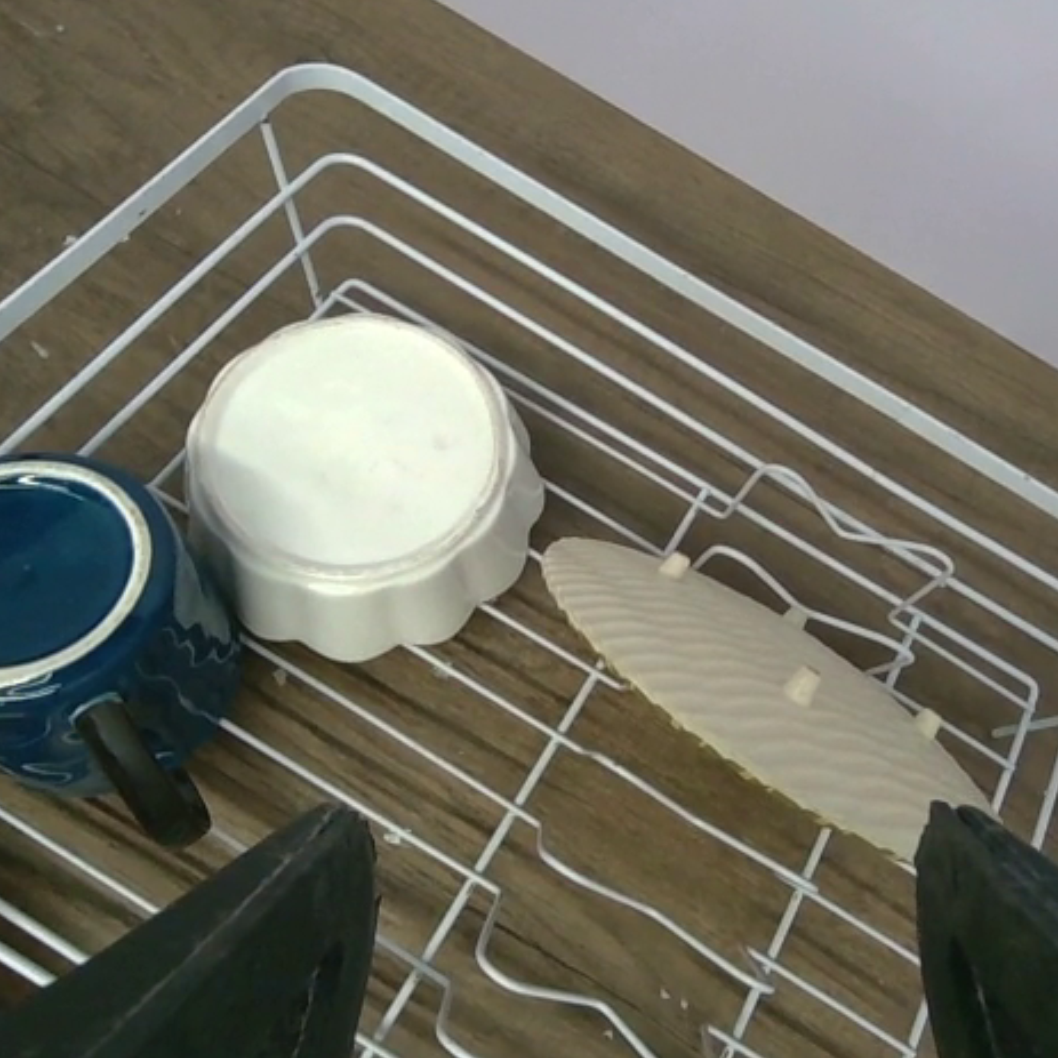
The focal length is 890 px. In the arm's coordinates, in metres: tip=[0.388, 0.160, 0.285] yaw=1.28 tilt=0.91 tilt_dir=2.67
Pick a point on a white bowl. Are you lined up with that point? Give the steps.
White bowl: pixel (366, 490)
Spot straight below the gripper: (481, 936)
Error right in the image ≈ -0.057 m
Error up in the image ≈ 0.145 m
Image right, in the arm's axes = (cos(yaw), sin(yaw)) = (cos(1.28), sin(1.28)) = (0.287, 0.958)
Image up, in the arm's axes = (-sin(yaw), cos(yaw)) = (-0.958, 0.287)
Move = error right × image right + error up × image up = -0.057 × (0.287, 0.958) + 0.145 × (-0.958, 0.287) = (-0.155, -0.013) m
New position = tip + move = (0.388, 0.160) + (-0.155, -0.013) = (0.233, 0.147) m
Distance to move = √((-0.155)² + (-0.013)²) = 0.156 m
Lined up (within 0.02 m)? 0.156 ≥ 0.02, so no
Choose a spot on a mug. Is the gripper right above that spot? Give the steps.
Mug: pixel (71, 638)
Spot straight below the gripper: (481, 936)
Error right in the image ≈ -0.123 m
Error up in the image ≈ 0.069 m
Image right, in the arm's axes = (cos(yaw), sin(yaw)) = (cos(1.28), sin(1.28)) = (0.287, 0.958)
Image up, in the arm's axes = (-sin(yaw), cos(yaw)) = (-0.958, 0.287)
Move = error right × image right + error up × image up = -0.123 × (0.287, 0.958) + 0.069 × (-0.958, 0.287) = (-0.101, -0.098) m
New position = tip + move = (0.388, 0.160) + (-0.101, -0.098) = (0.287, 0.062) m
Distance to move = √((-0.101)² + (-0.098)²) = 0.141 m
Lined up (within 0.02 m)? 0.141 ≥ 0.02, so no
